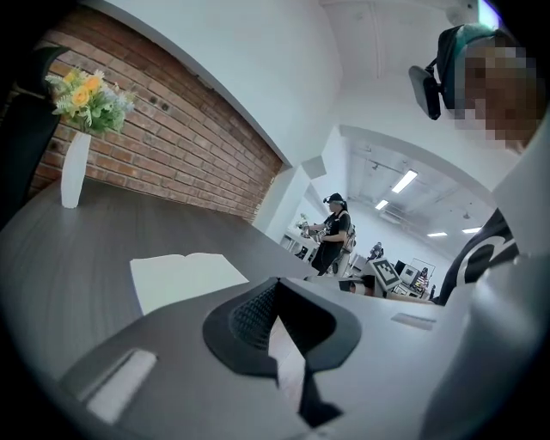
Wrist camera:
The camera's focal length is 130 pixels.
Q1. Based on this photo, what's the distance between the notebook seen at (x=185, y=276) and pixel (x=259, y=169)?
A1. approx. 98cm

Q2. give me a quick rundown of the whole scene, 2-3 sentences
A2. A wide-angle gripper view looks across a dark grey table with an open blank book and a white vase of yellow and white flowers, beside a brick wall. Someone with a blurred-out face is close by at the upper right. Further back, a person in dark clothes and a cap stands in a bright white room with desks and equipment.

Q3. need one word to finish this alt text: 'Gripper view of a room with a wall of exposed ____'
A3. Brick

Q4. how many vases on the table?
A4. Just one

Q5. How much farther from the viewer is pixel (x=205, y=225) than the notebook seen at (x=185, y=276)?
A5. approx. 34cm

